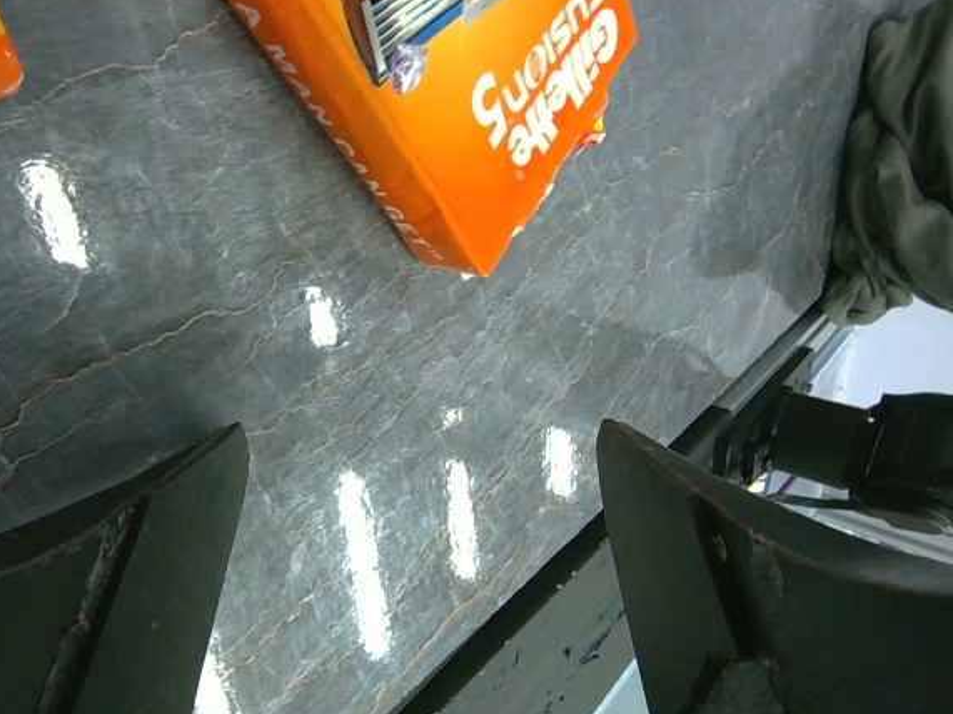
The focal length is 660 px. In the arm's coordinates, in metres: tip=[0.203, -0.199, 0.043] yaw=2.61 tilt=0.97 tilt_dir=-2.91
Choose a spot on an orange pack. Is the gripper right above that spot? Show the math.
Orange pack: at (469, 92)
Where the gripper would land: (321, 404)
Gap right in the picture: about 0.030 m
Gap up in the picture: about 0.078 m
Picture right, in the arm's axes = (cos(yaw), sin(yaw)) = (cos(2.61), sin(2.61)) = (-0.862, 0.507)
Picture up, in the arm's axes = (-sin(yaw), cos(yaw)) = (-0.507, -0.862)
Move = gap right * picture right + gap up * picture up = 0.030 * (-0.862, 0.507) + 0.078 * (-0.507, -0.862) = (-0.065, -0.052) m
New position = tip + move = (0.203, -0.199) + (-0.065, -0.052) = (0.138, -0.251) m
Distance to move = sqrt((-0.065)^2 + (-0.052)^2) = 0.083 m
Lined up (within 0.02 m)? 0.083 >= 0.02, so no
